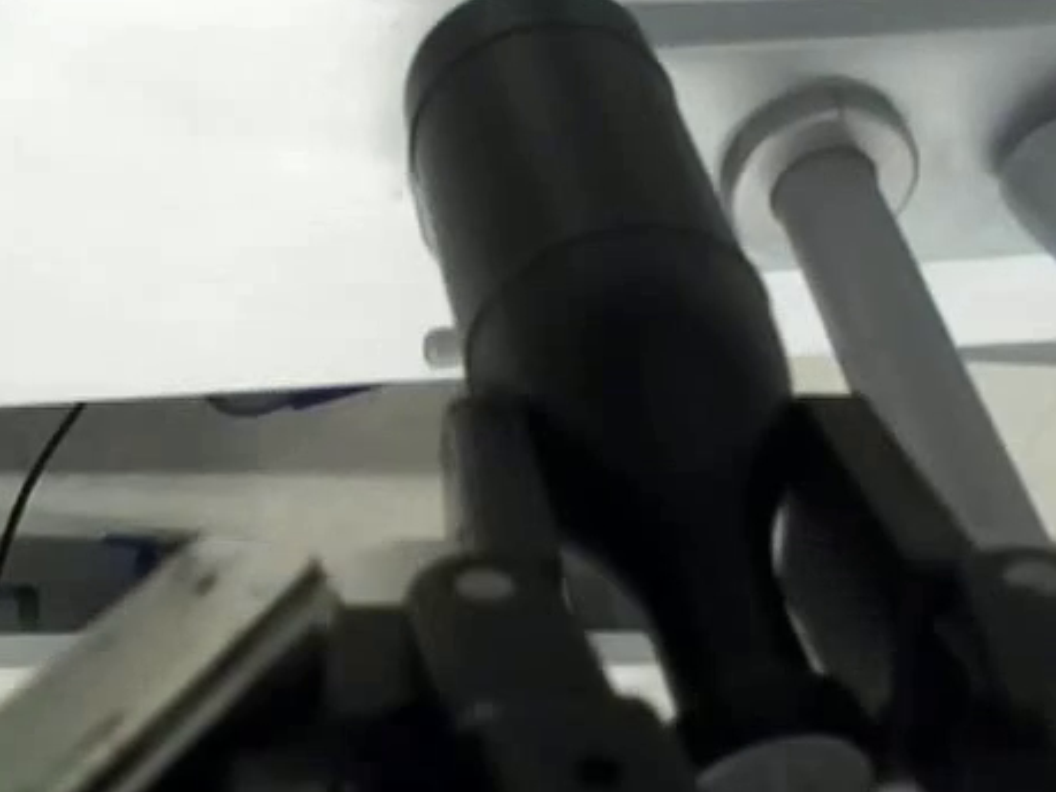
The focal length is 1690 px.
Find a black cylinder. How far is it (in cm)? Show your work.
Pixel: (601, 284)
Edges: (522, 416), (767, 304)
Apparent size = sqrt((767 - 522)^2 + (416 - 304)^2) = 269 px
Real size ≈ 2.8 cm
Depth = focal length * real size / apparent size = 1690 * 2.8 / 269 = 17.6 cm
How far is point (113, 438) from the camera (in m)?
1.472
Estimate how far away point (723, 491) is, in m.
0.155
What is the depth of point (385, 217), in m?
0.354
